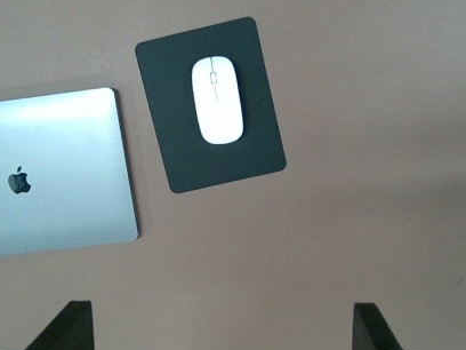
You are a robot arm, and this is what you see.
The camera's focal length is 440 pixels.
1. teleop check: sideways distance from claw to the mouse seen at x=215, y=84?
Left 0.04 m.
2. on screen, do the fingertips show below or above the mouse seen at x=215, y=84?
Below.
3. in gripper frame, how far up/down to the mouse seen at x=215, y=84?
Up 0.12 m.
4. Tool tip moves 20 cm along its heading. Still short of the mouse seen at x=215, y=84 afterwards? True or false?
True.
